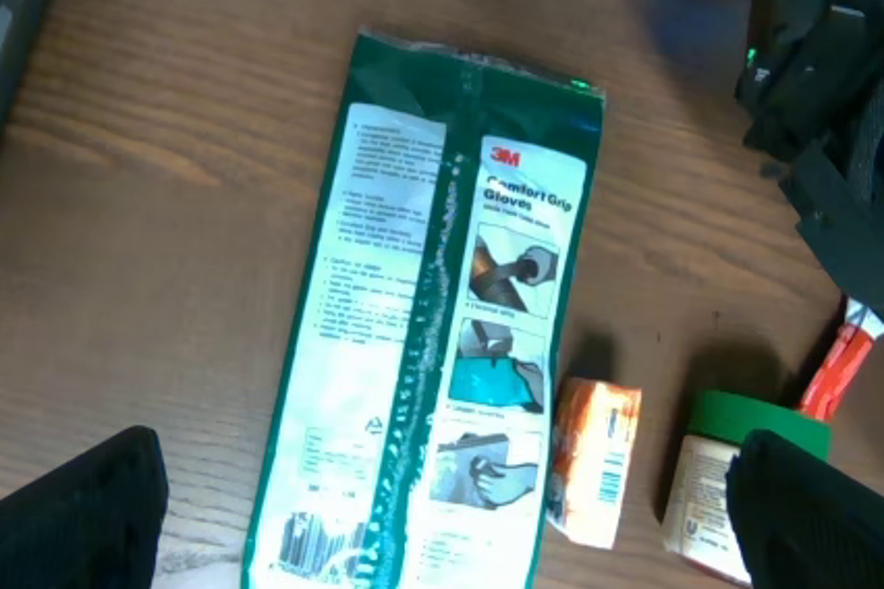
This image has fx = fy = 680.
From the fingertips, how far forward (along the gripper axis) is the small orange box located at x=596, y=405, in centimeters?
about 18.2 cm

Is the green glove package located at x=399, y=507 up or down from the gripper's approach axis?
down

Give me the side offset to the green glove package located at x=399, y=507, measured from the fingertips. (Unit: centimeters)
left by 2.0 cm

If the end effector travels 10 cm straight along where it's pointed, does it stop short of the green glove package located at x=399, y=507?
yep

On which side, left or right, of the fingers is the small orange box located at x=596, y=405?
right

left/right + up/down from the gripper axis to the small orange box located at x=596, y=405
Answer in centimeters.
right by 7.4 cm; down by 14.6 cm

